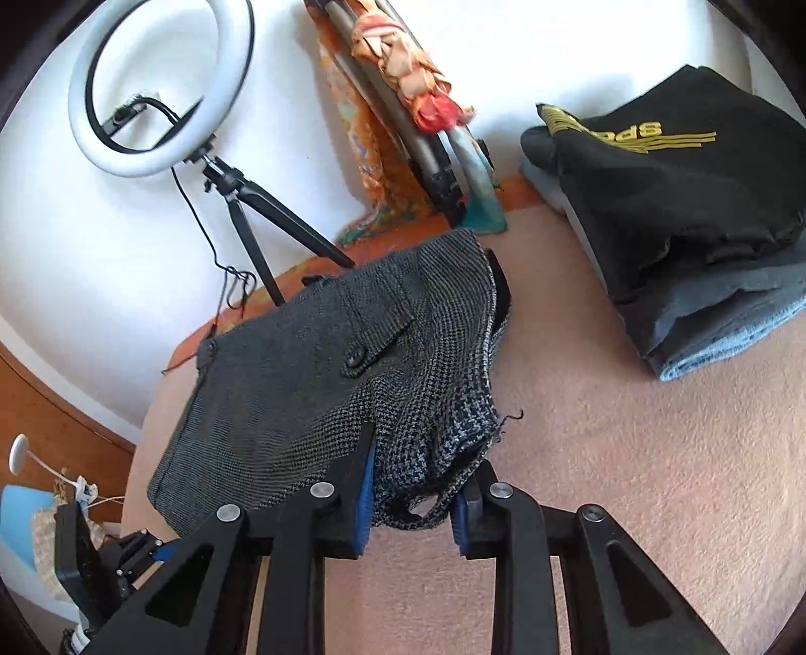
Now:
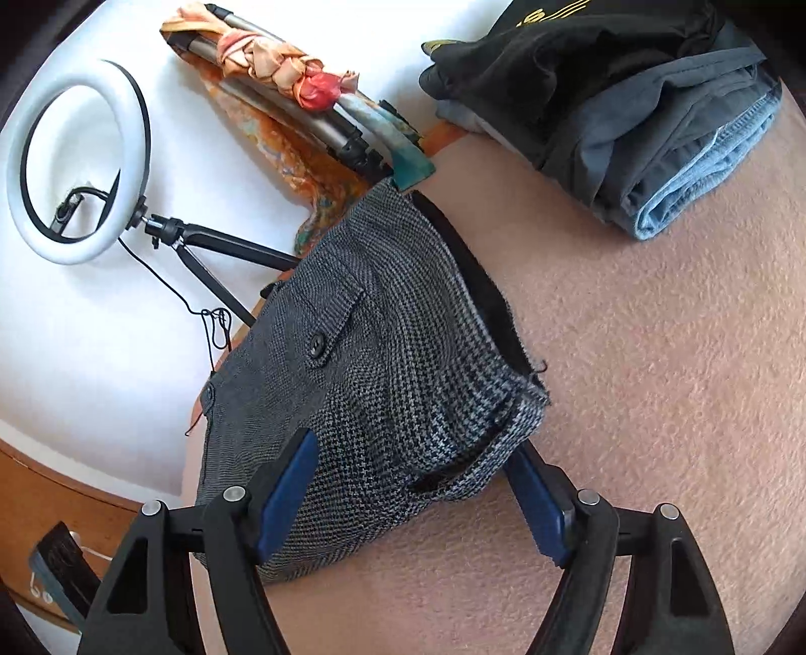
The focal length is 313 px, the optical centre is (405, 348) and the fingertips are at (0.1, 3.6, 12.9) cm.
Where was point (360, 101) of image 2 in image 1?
[468, 138]
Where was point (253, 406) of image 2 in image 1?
[263, 385]
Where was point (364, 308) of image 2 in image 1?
[410, 335]
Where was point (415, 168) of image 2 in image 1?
[490, 220]
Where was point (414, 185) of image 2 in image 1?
[483, 236]
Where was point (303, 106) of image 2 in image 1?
[416, 122]
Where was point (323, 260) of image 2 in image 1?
[383, 277]
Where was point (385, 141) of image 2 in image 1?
[472, 184]
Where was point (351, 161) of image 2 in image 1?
[435, 191]
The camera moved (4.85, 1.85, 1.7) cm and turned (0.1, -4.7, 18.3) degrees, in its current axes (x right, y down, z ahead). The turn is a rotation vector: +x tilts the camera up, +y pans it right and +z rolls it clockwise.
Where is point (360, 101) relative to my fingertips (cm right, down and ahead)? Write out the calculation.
Match in image 1: (468, 138)
Lens distortion: too large to triangulate
Estimated depth ≈ 19.2 cm
Right of the camera ≈ -3.6 cm
Down from the camera ≈ -20.1 cm
Offset = (right, down, depth) - fingertips = (-3.6, -20.1, 19.2) - (0.1, 3.6, 12.9) = (-3.7, -23.7, 6.3) cm
Would the fingertips close on that exact spot? no
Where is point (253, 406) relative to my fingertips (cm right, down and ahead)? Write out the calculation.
Match in image 1: (263, 385)
Lens distortion: too large to triangulate
Estimated depth ≈ 25.6 cm
Right of the camera ≈ -13.8 cm
Down from the camera ≈ 5.2 cm
Offset = (right, down, depth) - fingertips = (-13.8, 5.2, 25.6) - (0.1, 3.6, 12.9) = (-13.9, 1.6, 12.7) cm
Would the fingertips close on that exact spot? no
